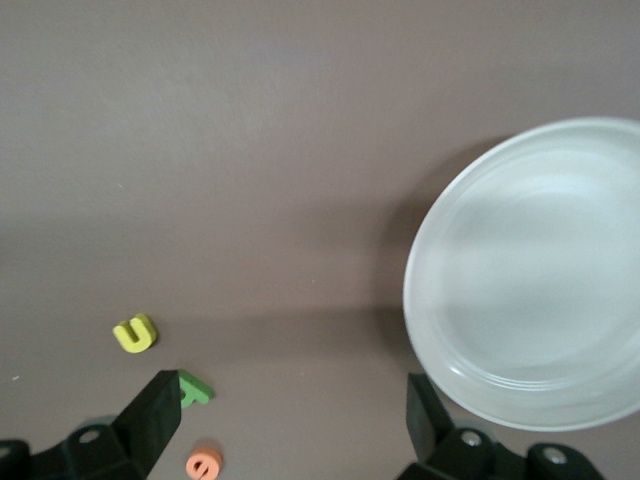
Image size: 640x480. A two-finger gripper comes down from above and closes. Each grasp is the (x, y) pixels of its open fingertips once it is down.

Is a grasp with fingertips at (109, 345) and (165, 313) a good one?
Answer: Yes

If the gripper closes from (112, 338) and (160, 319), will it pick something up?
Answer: Yes

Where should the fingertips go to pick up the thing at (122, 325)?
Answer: [[112, 343], [165, 321]]

